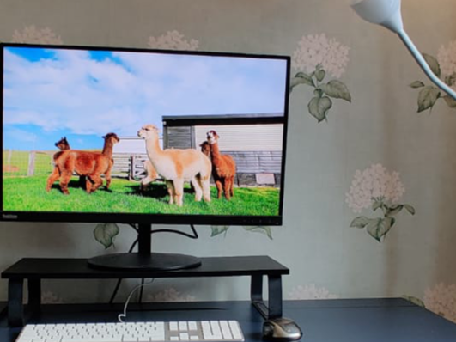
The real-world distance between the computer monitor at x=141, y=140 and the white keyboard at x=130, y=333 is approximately 408 millimetres.
